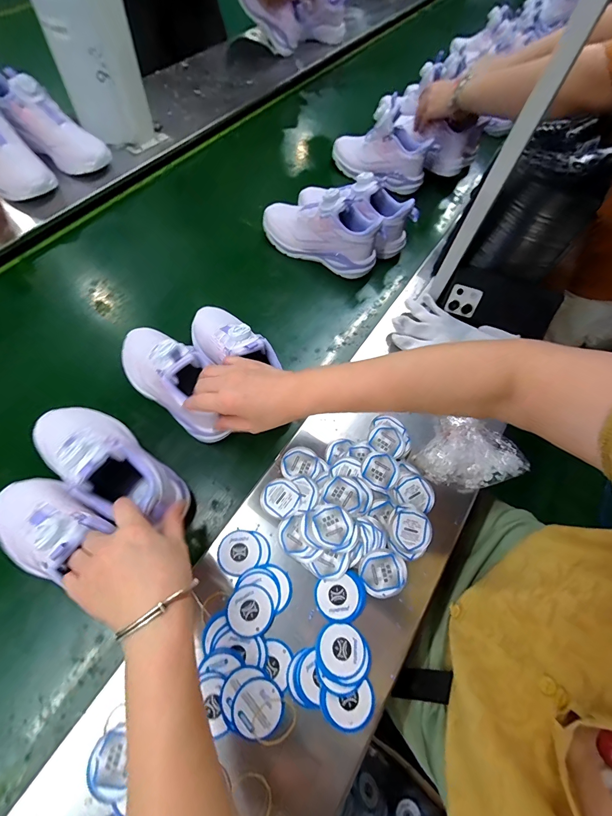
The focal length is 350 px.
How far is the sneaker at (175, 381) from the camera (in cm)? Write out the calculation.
Opposite edges: (122, 347), (228, 435)
Physical span across the view ≈ 17.6 cm
Span in the image = √((228 − 122)² + (435 − 347)²) = 138 px
Depth = focal length × physical span ÷ span in the image = 350 × 17.6 ÷ 138 = 44.6 cm
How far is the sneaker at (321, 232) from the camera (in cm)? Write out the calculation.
Opposite edges: (262, 227), (379, 227)
Physical span across the view ≈ 20.8 cm
Span in the image = 379 − 262 = 117 px
Depth = focal length × physical span ÷ span in the image = 350 × 20.8 ÷ 117 = 62.2 cm
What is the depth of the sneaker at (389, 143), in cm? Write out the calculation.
Opposite edges: (346, 136), (411, 194)
Physical span across the view ≈ 18.8 cm
Span in the image = √((411 − 346)² + (194 − 136)²) = 87 px
Depth = focal length × physical span ÷ span in the image = 350 × 18.8 ÷ 87 = 75.6 cm
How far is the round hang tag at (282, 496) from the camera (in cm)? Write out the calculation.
Opposite edges: (264, 510), (294, 486)
Physical span across the view ≈ 4.7 cm
Span in the image = √((294 − 264)² + (510 − 486)²) = 38 px
Depth = focal length × physical span ÷ span in the image = 350 × 4.7 ÷ 38 = 43.3 cm
